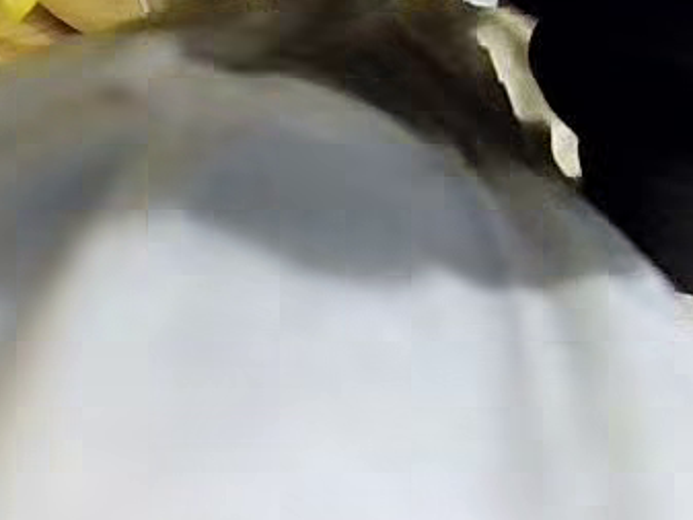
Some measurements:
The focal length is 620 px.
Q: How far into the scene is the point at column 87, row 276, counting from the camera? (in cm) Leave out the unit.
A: 7.9
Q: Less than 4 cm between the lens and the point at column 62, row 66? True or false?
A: False.
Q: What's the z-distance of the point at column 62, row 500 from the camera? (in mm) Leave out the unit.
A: 66
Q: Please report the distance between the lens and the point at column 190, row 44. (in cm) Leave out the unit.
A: 9.7
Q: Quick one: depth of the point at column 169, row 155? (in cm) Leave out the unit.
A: 8.6
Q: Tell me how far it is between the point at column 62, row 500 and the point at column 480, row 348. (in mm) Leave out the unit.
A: 45
